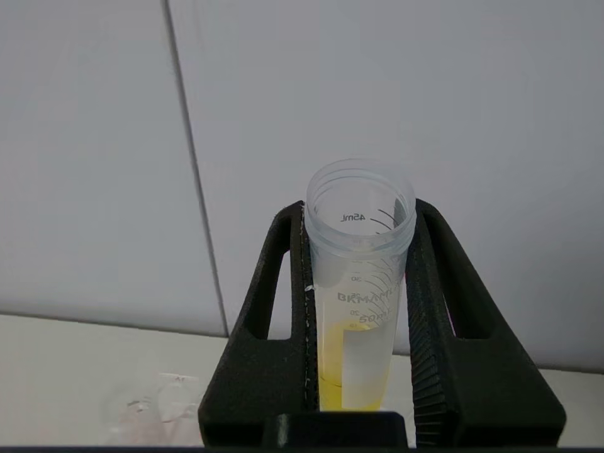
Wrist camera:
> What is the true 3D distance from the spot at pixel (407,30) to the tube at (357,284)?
around 18.5 cm
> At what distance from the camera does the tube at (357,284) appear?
around 15.1 cm
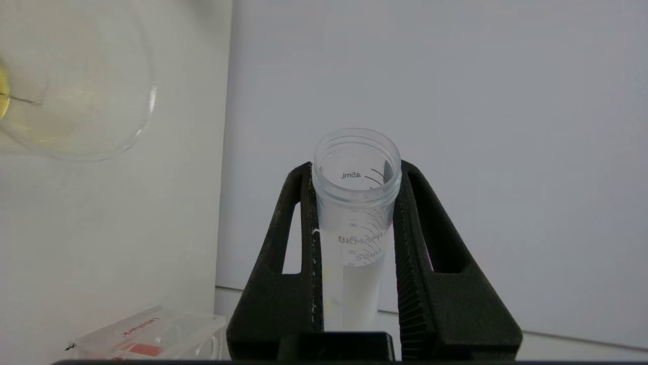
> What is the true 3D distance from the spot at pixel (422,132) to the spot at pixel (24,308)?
around 35.8 cm
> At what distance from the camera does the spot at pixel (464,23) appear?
around 35.1 cm
